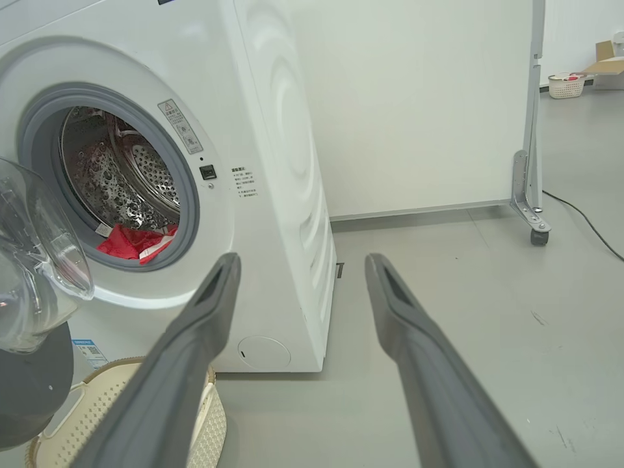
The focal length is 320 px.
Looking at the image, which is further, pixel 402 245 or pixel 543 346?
pixel 402 245

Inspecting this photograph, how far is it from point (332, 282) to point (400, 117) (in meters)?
0.483

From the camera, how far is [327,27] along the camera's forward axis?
80.7 cm

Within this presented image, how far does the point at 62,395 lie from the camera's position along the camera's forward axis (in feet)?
1.133

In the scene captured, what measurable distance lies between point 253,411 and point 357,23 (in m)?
0.895

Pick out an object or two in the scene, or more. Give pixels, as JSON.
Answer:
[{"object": "steel drum", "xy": [134, 175]}]

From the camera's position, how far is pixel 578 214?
0.903m

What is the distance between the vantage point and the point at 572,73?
205.0cm

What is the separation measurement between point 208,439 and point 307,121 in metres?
0.593

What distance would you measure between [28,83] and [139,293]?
36.6cm

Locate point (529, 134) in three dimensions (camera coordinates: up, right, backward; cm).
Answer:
(26.2, 57.2, -87.8)

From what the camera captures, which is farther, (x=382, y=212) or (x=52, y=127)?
(x=382, y=212)

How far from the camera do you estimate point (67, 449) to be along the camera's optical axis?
0.468 meters

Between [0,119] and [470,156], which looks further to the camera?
[470,156]

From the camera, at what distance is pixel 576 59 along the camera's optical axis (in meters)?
2.039

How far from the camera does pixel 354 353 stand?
0.641m

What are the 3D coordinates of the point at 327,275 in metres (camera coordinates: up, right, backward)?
(-0.098, 0.034, -0.765)

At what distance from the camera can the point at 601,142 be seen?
1291 mm
